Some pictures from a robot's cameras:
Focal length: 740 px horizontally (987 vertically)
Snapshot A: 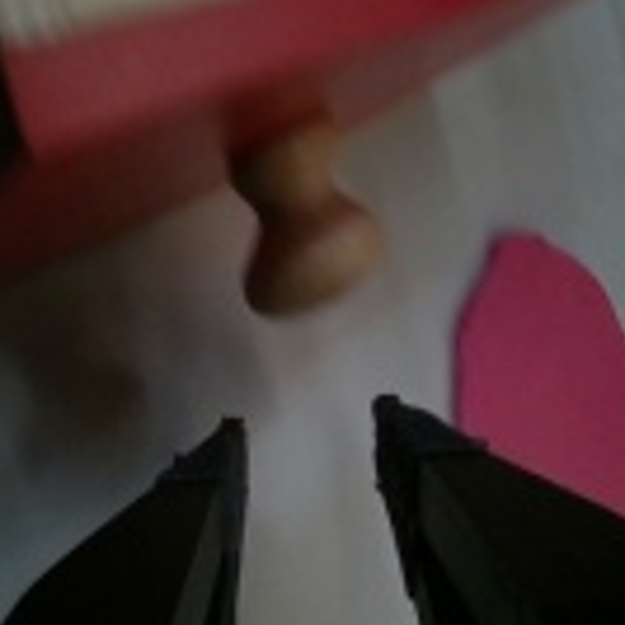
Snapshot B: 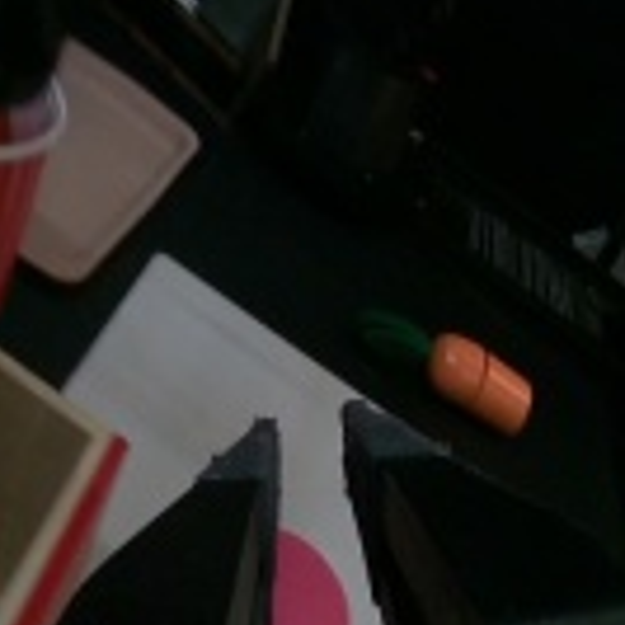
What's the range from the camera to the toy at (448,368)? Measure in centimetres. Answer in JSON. {"value_cm": 50.3}
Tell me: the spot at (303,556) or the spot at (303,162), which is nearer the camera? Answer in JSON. {"value": "spot at (303,556)"}
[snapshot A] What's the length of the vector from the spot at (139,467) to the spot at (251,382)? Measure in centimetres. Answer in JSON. {"value_cm": 3.2}
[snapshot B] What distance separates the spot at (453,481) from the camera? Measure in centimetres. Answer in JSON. {"value_cm": 10.6}
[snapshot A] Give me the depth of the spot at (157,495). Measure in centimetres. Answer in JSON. {"value_cm": 10.9}
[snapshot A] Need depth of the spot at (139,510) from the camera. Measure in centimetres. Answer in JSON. {"value_cm": 10.5}
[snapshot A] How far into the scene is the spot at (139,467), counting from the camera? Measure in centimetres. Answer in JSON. {"value_cm": 15.8}
